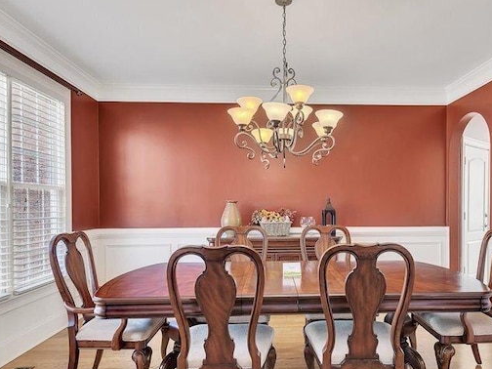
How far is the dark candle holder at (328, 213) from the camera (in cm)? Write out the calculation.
Endpoints: (328, 197), (329, 225)
True size ≈ 31.4 cm
Size in pixels = √((329 - 328)² + (225 - 197)²) = 28 px
Focal length ≈ 360 px
Distance from the camera = focal length × true size / size in pixels = 360 × 31.4 / 28 = 403.7 cm
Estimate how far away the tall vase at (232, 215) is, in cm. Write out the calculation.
Endpoints: (230, 200), (230, 226)
True size ≈ 28.8 cm
Size in pixels = 226 - 200 = 26 px
Distance from the camera = focal length × true size / size in pixels = 360 × 28.8 / 26 = 398.8 cm
